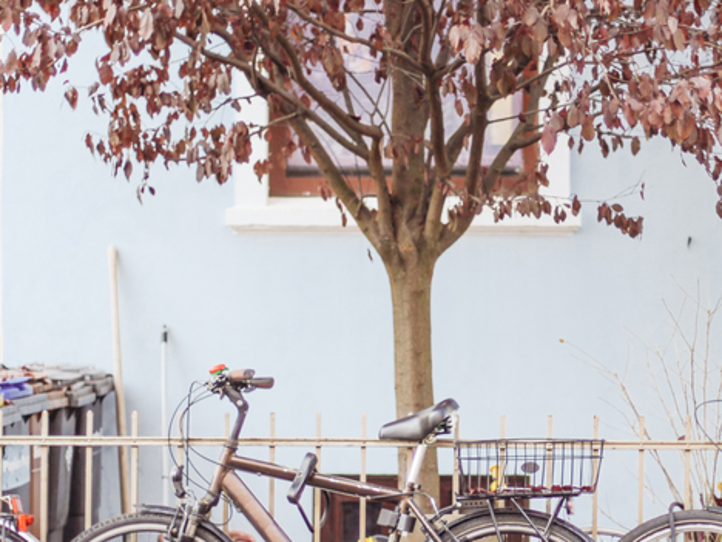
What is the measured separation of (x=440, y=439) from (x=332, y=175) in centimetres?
107

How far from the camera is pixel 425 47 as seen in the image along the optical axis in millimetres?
4656

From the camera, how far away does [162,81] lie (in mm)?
5186

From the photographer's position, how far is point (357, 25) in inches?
200

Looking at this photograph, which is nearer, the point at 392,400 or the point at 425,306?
the point at 425,306

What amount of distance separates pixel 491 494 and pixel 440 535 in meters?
0.22

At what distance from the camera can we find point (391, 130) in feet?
16.8

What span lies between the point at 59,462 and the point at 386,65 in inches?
83.6

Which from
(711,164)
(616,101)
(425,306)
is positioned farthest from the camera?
(711,164)

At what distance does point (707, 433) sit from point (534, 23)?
2.47 metres

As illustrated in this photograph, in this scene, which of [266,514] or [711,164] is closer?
[266,514]

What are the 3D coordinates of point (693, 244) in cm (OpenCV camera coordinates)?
(169, -14, 668)

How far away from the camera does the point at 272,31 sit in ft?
15.5

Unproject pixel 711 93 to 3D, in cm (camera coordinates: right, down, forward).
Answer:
(105, -53, 395)

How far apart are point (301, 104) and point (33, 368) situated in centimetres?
223

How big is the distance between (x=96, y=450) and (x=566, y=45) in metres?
3.31

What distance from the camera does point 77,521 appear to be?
608 centimetres

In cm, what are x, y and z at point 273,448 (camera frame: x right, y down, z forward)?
(-31, 63, 473)

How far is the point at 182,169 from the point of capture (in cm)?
700

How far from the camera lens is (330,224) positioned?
6895mm

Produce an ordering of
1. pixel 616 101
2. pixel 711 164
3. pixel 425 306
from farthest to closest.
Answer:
1. pixel 711 164
2. pixel 425 306
3. pixel 616 101

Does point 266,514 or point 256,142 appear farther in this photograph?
point 256,142

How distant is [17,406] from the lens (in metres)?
5.36
